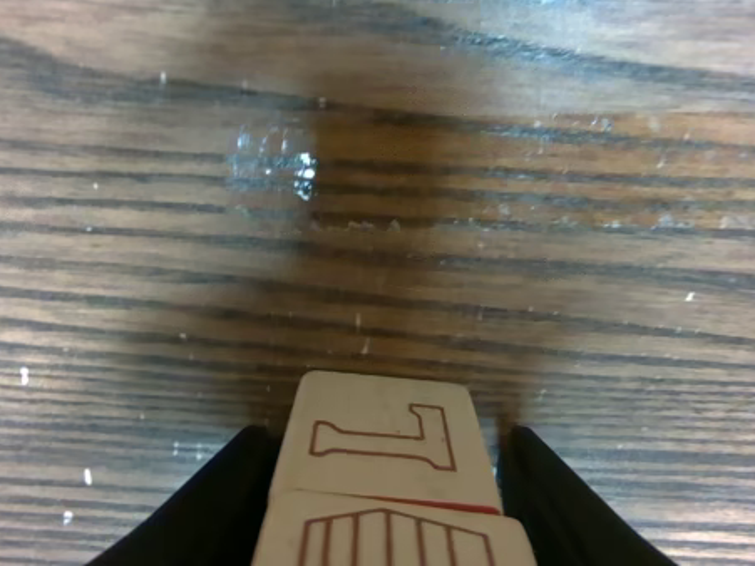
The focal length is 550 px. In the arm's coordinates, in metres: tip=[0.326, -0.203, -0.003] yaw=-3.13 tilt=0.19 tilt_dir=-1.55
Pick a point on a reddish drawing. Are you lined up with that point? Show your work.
Reddish drawing: pixel (375, 523)
Where the gripper would land: (369, 445)
Gap right in the image ≈ 0.001 m
Gap up in the image ≈ 0.013 m (as if seen from straight overhead; perspective puts the point's pixel below the landing spot)
Image right, in the arm's axes = (cos(yaw), sin(yaw)) = (cos(-3.13), sin(-3.13)) = (-1.000, -0.012)
Image up, in the arm's axes = (-sin(yaw), cos(yaw)) = (0.012, -1.000)
Move = gap right × image right + gap up × image up = 0.001 × (-1.000, -0.012) + 0.013 × (0.012, -1.000) = (-0.001, -0.013) m
New position = tip + move = (0.326, -0.203) + (-0.001, -0.013) = (0.325, -0.216) m
Length of the move = √((-0.001)² + (-0.013)²) = 0.013 m
Lined up (within 0.02 m)? 0.013 < 0.02, so yes
